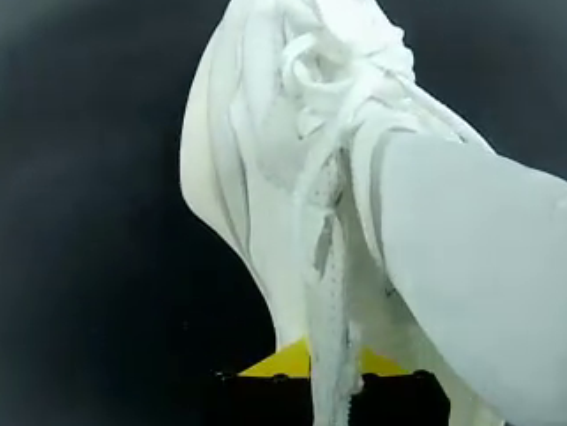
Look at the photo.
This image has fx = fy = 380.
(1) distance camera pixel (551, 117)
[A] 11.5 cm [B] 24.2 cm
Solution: B
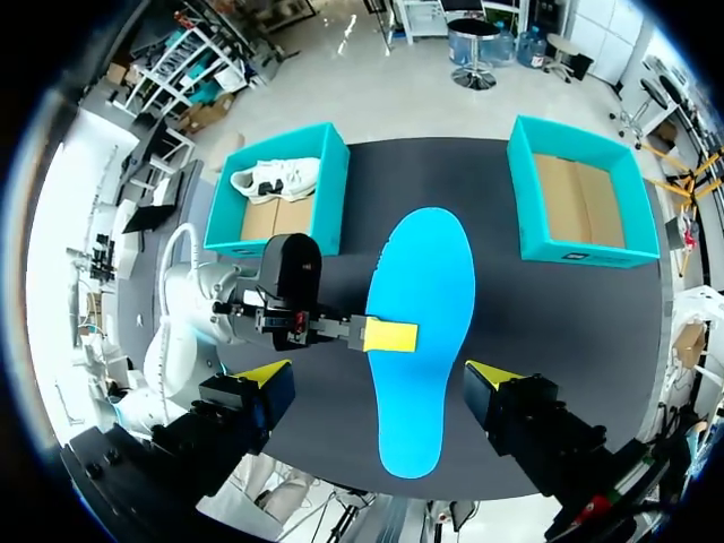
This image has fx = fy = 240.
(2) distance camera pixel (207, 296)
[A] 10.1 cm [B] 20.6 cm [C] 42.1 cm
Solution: B
